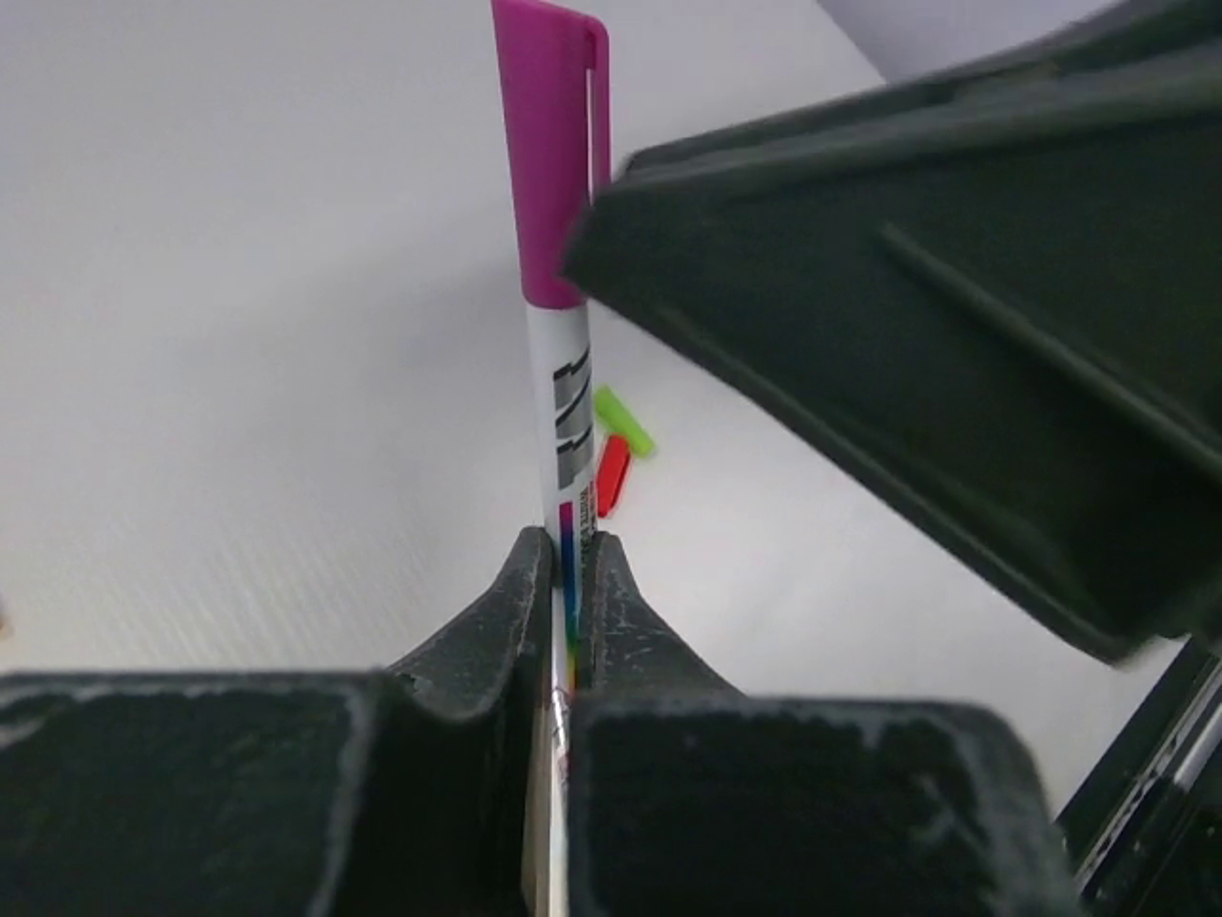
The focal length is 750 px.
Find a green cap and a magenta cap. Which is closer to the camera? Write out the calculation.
Green cap: at (617, 419), depth ≈ 37.6 cm
Magenta cap: at (548, 46), depth ≈ 9.4 cm
Comparison: 9.4 < 37.6
Closer: magenta cap
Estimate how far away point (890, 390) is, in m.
0.087
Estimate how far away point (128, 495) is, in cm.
29.9
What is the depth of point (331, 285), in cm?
36.5
